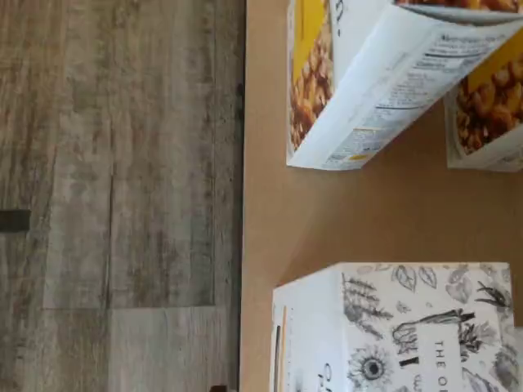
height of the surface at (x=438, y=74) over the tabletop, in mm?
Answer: 159 mm.
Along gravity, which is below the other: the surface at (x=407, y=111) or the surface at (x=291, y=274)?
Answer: The surface at (x=291, y=274).
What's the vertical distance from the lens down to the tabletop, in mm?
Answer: 351 mm.
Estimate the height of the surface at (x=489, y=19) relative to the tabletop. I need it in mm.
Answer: 197 mm.
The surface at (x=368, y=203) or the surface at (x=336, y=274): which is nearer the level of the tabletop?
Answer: The surface at (x=368, y=203).
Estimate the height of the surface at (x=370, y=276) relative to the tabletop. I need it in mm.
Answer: 182 mm.
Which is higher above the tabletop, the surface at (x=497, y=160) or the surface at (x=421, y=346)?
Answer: The surface at (x=421, y=346).
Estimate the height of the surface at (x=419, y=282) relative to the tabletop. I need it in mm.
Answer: 183 mm.
